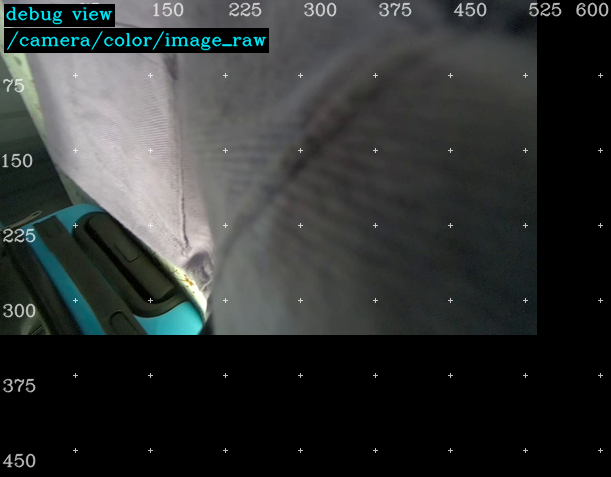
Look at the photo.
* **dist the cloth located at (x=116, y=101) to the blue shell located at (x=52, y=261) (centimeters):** 24.3
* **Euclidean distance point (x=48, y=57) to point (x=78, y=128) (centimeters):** 4.9
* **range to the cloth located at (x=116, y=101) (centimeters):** 10.7
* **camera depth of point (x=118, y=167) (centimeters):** 14.5
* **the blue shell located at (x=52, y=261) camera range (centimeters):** 22.1
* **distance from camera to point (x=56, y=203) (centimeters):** 51.5
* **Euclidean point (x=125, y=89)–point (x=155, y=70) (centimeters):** 3.0
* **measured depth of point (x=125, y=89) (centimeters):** 9.8
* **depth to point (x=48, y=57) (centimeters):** 12.5
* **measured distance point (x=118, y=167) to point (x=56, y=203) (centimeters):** 58.9
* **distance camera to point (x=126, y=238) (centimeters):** 26.8
